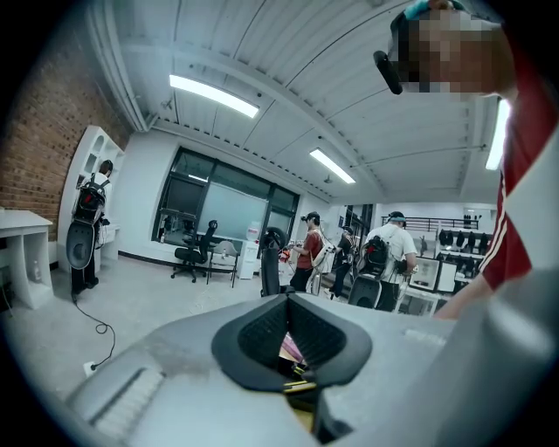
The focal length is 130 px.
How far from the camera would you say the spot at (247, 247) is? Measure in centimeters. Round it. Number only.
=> 274
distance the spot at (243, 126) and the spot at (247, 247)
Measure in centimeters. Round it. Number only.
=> 239
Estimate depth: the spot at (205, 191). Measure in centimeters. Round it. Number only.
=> 275
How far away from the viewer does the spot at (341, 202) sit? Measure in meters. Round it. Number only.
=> 4.12
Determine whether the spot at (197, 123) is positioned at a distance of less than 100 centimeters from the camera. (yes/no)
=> No.
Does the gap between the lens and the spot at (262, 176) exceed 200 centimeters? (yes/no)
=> Yes.
